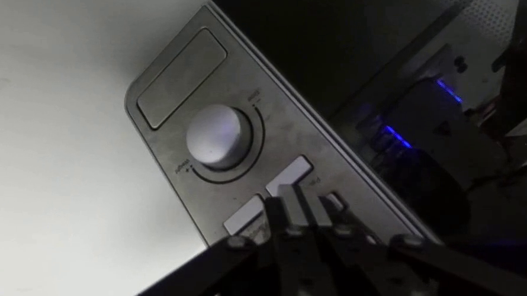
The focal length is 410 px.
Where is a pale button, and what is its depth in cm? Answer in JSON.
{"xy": [286, 176], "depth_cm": 18.1}
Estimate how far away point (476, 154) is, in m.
0.154
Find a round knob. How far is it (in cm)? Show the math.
Pixel: (217, 135)
Edges: (204, 166), (233, 108)
Apparent size = √((233 - 204)² + (166 - 108)²) = 65 px
Real size ≈ 3.1 cm
Distance from the camera = focal length · real size / apparent size = 410 · 3.1 / 65 = 19.6 cm
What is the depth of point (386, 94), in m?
0.171
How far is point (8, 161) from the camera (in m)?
0.255
